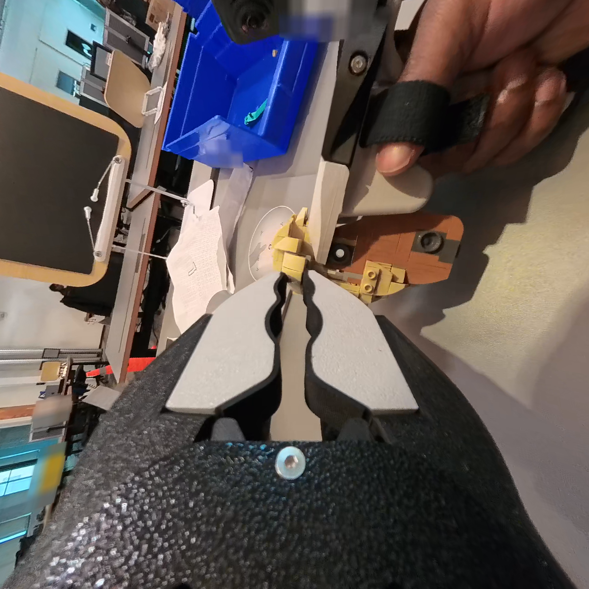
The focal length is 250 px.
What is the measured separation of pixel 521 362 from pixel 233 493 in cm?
17.4

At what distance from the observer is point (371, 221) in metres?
0.15

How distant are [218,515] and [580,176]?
222 mm

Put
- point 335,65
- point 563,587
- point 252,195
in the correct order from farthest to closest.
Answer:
point 252,195 → point 335,65 → point 563,587

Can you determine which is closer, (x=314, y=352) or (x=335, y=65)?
(x=314, y=352)

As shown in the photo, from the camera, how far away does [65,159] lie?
0.47 metres

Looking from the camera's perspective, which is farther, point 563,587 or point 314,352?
point 314,352

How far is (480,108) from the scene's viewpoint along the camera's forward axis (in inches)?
4.34

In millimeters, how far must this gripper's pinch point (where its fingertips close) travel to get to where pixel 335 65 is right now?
316

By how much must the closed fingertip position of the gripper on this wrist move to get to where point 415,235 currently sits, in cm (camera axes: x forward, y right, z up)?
(0.2, 7.2, 2.4)

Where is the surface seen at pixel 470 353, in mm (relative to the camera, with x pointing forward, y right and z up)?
(162, 115, -39)

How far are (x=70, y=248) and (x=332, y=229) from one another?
58.5 centimetres

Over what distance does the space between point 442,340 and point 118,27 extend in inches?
129.65

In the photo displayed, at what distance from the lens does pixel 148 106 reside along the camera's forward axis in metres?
1.63

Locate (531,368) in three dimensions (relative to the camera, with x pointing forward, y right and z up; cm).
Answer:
(14.0, 13.4, -4.2)

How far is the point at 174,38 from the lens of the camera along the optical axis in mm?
1600

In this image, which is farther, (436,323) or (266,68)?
(266,68)

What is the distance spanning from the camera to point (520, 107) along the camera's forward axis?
11.9 cm

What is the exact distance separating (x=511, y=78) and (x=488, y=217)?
76 mm

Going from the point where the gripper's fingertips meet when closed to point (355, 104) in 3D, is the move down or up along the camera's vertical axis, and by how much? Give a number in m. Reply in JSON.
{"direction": "up", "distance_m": 0.075}

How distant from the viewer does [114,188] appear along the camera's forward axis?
19.56 inches

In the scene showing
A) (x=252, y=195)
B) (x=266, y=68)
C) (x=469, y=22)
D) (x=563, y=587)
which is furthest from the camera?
(x=266, y=68)

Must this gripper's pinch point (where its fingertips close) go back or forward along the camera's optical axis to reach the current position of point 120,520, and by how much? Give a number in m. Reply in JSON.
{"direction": "back", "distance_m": 0.101}

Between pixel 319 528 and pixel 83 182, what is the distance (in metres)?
0.66

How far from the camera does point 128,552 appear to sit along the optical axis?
3.8cm

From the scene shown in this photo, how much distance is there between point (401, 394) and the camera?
0.07 metres

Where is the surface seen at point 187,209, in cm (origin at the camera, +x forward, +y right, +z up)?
(62.2, -26.8, 21.3)
